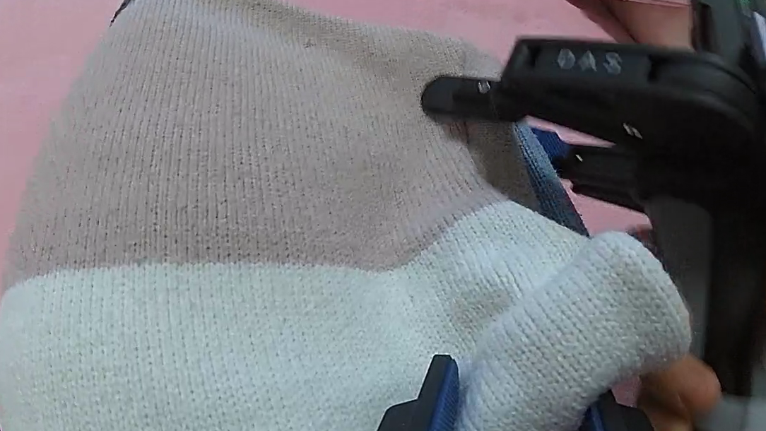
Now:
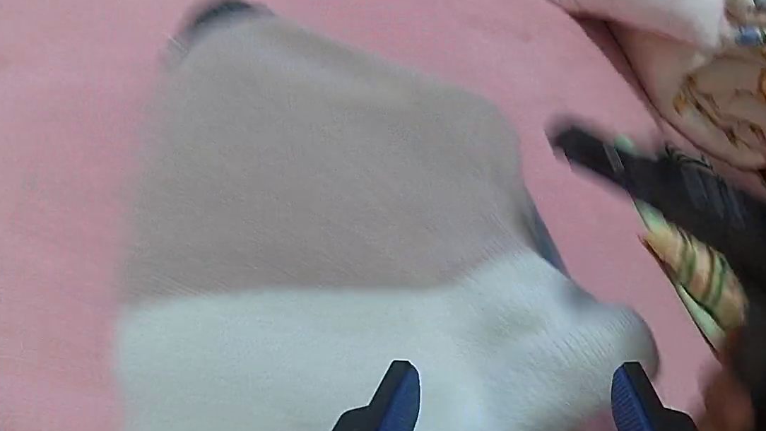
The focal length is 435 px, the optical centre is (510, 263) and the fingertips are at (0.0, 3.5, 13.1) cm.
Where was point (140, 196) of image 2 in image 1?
[50, 167]
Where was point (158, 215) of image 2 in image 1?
[62, 184]
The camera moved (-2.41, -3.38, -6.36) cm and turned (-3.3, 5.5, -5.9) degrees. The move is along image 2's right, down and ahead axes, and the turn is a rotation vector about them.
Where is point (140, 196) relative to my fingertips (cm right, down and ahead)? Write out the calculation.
Match in image 1: (50, 167)
Lens distortion: too large to triangulate
Estimated depth ~ 14.0 cm
Right of the camera ~ -16.5 cm
Down from the camera ~ -3.0 cm
From the fingertips = (right, down, depth) - fingertips = (-16.5, -3.0, 14.0) - (0.0, 3.5, 13.1) = (-16.5, -6.5, 0.9) cm
Between the fingers? no
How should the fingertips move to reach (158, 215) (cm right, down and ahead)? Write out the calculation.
Match in image 1: (62, 184)
Lens distortion: too large to triangulate
Estimated depth ~ 14.4 cm
Right of the camera ~ -15.5 cm
Down from the camera ~ -2.1 cm
From the fingertips = (right, down, depth) - fingertips = (-15.5, -2.1, 14.4) - (0.0, 3.5, 13.1) = (-15.5, -5.6, 1.3) cm
Between the fingers? no
